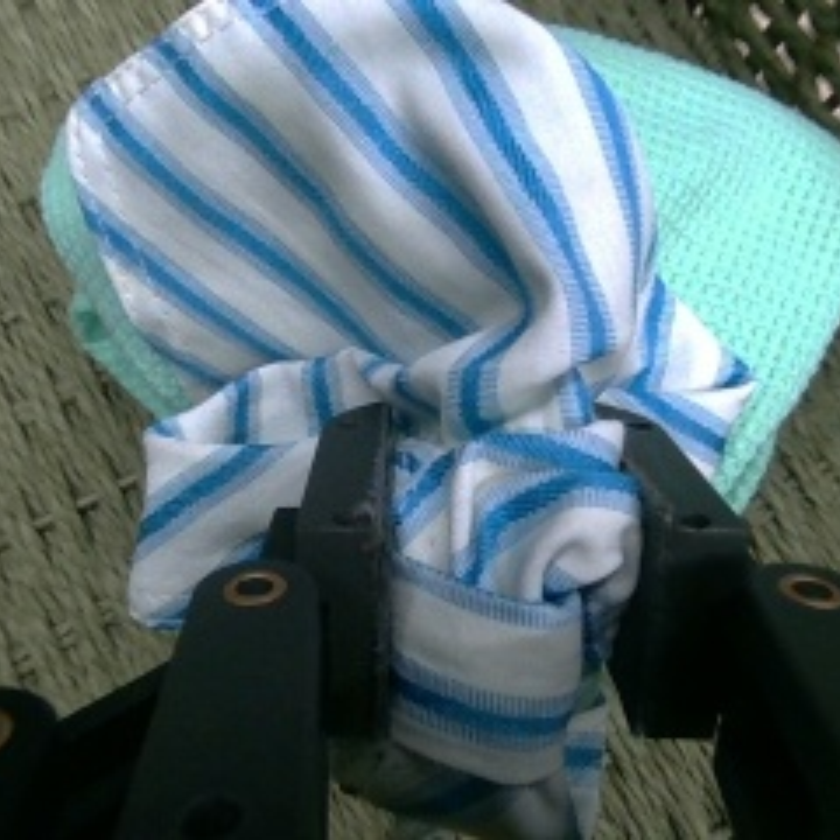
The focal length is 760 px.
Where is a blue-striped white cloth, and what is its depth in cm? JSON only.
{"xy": [355, 162], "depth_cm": 9.5}
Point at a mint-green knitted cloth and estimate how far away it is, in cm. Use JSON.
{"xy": [768, 194], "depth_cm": 12.3}
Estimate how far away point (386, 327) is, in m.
0.105
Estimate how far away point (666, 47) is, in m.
0.197
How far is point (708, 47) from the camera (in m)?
0.193
